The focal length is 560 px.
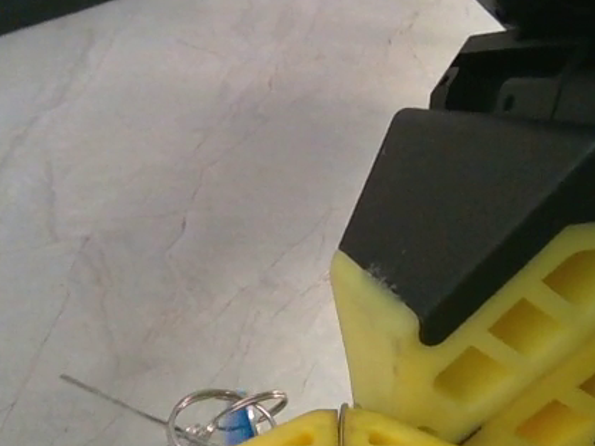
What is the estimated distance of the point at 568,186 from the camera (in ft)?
0.216

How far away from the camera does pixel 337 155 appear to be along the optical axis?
0.375 metres

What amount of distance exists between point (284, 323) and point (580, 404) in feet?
0.721

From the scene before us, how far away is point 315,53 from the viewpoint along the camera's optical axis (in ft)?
1.446

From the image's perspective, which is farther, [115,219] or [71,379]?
[115,219]

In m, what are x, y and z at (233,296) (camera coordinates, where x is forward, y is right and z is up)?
(0.308, -0.034, -0.040)

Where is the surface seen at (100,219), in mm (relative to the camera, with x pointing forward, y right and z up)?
(335, -115, 2)

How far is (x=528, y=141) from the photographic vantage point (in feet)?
0.242

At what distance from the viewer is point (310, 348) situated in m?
0.291

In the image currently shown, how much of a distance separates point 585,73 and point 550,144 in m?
0.019

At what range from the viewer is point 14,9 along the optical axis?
421mm

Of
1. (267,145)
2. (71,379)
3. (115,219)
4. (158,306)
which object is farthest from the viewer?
(267,145)

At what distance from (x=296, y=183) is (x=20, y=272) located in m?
0.164

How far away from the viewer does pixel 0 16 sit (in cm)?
42.0

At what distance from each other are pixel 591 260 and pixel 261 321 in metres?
0.235

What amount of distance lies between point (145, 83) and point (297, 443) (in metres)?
0.370

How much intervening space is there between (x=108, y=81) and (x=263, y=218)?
0.164 metres

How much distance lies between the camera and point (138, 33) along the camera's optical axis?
443mm

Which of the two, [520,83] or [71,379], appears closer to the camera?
[520,83]

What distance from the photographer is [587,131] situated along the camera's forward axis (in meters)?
0.067

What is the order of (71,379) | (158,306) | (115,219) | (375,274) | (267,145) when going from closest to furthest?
(375,274)
(71,379)
(158,306)
(115,219)
(267,145)

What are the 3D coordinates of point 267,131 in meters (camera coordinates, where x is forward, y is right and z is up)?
(0.386, -0.020, 0.063)
